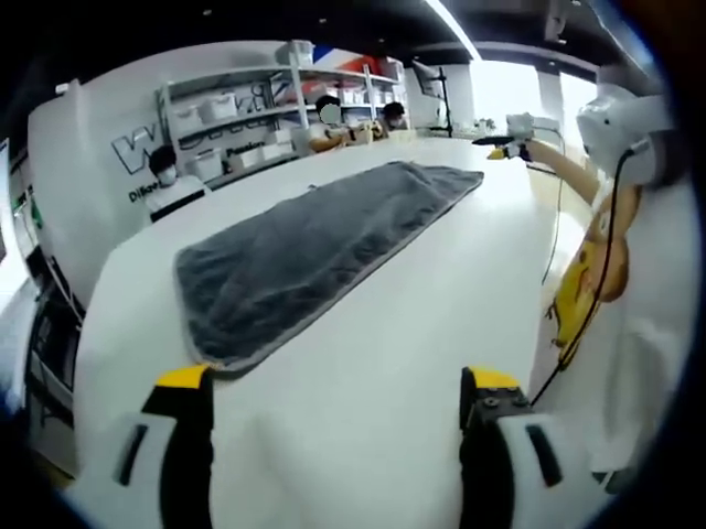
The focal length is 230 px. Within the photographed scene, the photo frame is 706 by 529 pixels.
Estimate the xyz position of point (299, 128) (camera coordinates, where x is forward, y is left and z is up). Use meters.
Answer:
(2.438, 0.564, 1.652)

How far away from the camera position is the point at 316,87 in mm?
2882

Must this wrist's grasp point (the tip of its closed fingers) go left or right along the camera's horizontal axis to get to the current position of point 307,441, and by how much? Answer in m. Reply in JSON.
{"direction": "left", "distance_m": 0.021}

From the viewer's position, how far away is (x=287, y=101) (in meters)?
2.60

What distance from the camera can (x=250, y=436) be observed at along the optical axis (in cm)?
11.1

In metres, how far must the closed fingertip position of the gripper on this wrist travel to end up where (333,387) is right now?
0.04

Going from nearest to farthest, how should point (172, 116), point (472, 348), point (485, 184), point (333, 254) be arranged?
point (472, 348)
point (333, 254)
point (485, 184)
point (172, 116)

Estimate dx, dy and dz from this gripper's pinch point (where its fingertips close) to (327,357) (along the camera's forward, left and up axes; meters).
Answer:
(0.040, 0.012, -0.019)

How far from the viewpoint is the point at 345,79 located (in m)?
3.08

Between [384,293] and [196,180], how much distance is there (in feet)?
5.45

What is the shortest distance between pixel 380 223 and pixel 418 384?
229 millimetres

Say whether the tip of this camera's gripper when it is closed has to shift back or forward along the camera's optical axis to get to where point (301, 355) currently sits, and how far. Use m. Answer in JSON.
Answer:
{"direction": "forward", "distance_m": 0.044}

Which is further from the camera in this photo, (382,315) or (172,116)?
(172,116)

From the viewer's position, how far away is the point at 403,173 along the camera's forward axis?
1.757 feet

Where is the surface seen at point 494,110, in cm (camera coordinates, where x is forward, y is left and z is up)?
(394.9, -371.8, 384.8)

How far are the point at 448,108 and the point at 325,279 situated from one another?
2.52 m

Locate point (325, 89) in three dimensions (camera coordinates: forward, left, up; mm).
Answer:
(2781, 302, 2642)

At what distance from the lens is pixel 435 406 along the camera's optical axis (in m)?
0.12

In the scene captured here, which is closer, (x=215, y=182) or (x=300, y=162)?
(x=300, y=162)

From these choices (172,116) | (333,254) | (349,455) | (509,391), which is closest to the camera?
(509,391)

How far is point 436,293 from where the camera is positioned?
0.20 m

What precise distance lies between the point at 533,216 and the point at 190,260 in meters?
0.57

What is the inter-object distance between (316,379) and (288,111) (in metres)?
3.13

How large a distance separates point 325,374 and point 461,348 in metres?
0.10

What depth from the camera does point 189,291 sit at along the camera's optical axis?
0.24m

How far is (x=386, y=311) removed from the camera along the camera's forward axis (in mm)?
196

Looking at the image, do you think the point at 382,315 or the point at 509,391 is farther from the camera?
the point at 382,315
